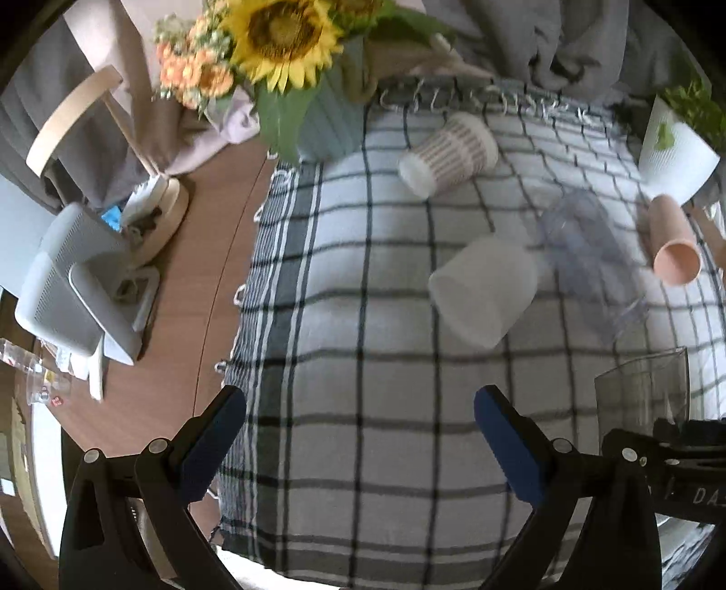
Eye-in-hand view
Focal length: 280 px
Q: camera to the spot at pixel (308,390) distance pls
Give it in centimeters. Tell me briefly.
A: From the viewpoint of this photo, the spot at pixel (308,390) is 22.1 cm away.
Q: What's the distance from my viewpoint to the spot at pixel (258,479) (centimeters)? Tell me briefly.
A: The distance from the camera to the spot at pixel (258,479) is 19.7 cm.
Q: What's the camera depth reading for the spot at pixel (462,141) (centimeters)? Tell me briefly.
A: The estimated depth of the spot at pixel (462,141) from the camera is 22.5 cm.
